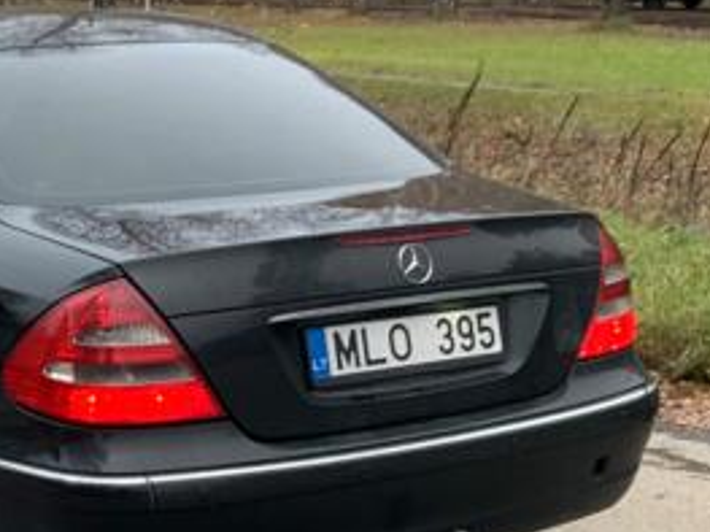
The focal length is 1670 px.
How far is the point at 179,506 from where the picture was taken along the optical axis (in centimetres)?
336

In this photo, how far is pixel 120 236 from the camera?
3.61 meters

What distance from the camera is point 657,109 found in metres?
16.6

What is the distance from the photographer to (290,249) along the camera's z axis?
359cm

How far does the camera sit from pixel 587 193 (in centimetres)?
1272

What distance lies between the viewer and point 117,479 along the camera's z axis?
333 centimetres

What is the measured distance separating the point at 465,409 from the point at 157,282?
806mm

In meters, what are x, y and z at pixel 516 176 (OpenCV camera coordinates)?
(1.28, -0.72, 13.64)

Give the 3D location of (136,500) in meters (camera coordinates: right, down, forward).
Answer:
(-0.44, 0.47, 3.33)

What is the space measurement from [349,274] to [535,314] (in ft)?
1.92

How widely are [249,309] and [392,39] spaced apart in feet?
87.3

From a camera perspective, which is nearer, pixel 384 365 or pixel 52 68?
pixel 384 365

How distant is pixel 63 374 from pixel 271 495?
0.50 metres

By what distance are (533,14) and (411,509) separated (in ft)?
118

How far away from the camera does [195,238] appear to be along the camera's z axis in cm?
359

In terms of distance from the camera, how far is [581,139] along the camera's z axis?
49.7 feet

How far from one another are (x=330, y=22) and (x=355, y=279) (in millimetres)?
33303

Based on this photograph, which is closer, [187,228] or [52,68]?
[187,228]

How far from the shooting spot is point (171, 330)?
135 inches

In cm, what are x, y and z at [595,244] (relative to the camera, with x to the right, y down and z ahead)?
(59, -5, 424)
